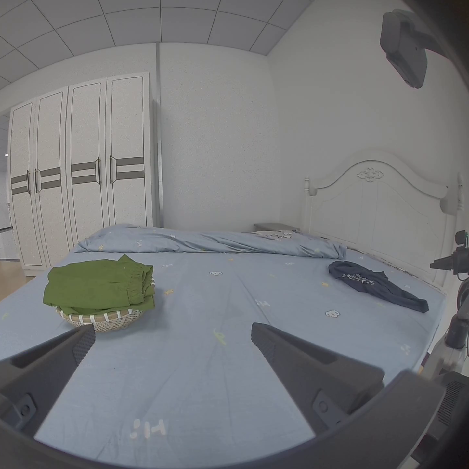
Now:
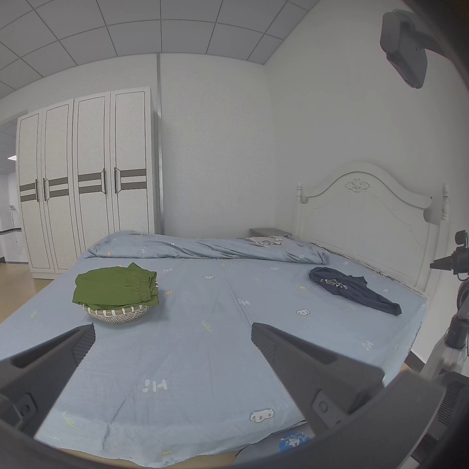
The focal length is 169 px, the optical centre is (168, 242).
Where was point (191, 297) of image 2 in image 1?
[197, 297]
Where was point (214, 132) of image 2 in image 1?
[216, 122]
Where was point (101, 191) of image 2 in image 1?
[95, 181]
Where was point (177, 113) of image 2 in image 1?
[177, 102]
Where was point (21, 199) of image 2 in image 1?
[12, 192]
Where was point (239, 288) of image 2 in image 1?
[253, 285]
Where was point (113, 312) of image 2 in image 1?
[92, 318]
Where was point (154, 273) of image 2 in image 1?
[149, 267]
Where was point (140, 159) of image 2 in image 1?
[138, 147]
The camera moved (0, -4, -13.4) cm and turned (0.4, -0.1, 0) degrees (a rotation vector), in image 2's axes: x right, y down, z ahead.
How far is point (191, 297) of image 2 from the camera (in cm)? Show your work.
In image 1: (197, 297)
Lens distortion: small
With the camera's turn undone = (197, 297) rotated by (-0.4, 0.1, 0) degrees = (197, 298)
Disparity in x = 197 - 191 = 6 px, too small to triangulate
Depth by eye: about 64.1 cm
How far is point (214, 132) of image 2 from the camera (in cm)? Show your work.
In image 1: (216, 122)
Lens distortion: too large to triangulate
Depth by eye: about 184.9 cm
